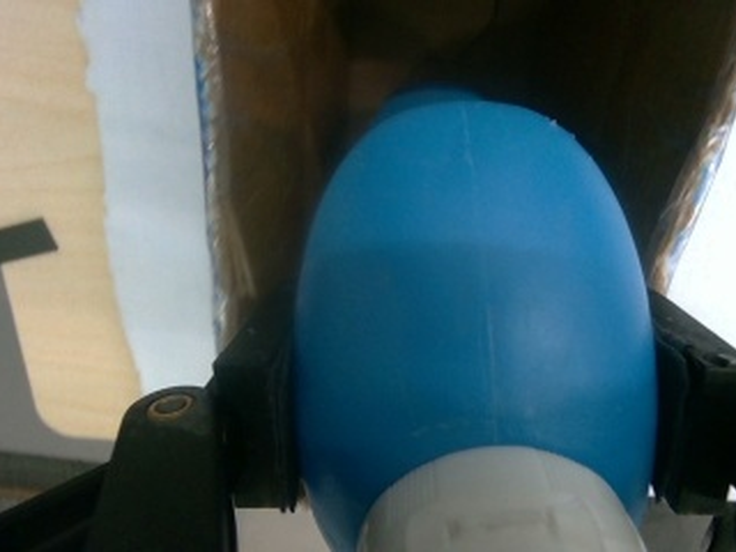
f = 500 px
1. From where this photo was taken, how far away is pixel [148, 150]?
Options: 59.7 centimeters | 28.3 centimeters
28.3 centimeters
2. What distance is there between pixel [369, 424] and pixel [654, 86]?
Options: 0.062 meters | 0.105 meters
0.105 meters
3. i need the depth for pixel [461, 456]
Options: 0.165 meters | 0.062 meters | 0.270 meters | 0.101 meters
0.062 meters
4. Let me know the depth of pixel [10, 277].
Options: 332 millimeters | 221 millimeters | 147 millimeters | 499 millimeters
332 millimeters
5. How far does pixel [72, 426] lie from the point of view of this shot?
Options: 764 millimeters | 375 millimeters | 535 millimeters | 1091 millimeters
375 millimeters
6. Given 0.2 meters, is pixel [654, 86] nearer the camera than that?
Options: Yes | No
Yes
